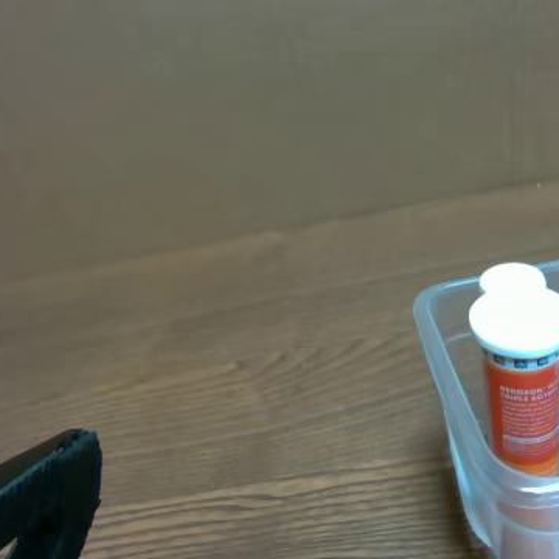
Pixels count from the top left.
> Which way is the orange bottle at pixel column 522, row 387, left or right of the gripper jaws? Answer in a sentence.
Horizontally, the orange bottle at pixel column 522, row 387 is offset from the gripper to the right.
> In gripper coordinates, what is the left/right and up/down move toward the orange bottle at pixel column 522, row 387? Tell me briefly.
Go 6.1 cm to the right and 3.3 cm down.
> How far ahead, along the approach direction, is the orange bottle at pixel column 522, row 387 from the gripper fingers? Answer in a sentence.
Moving straight along its axis, the tool tip reaches the level of the orange bottle at pixel column 522, row 387 after 6.4 cm.
